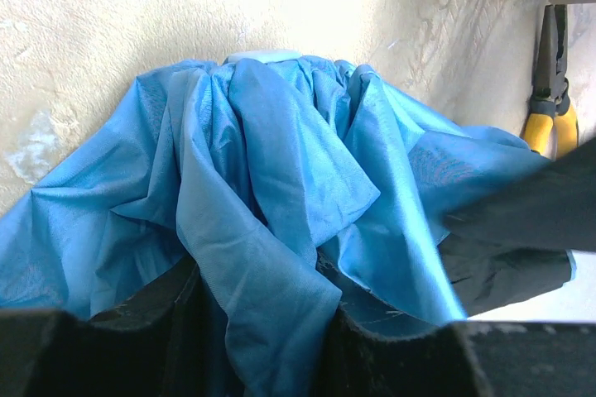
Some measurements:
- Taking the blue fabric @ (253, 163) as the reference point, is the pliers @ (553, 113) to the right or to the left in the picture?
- right
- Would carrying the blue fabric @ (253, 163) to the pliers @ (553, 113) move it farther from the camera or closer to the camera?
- farther
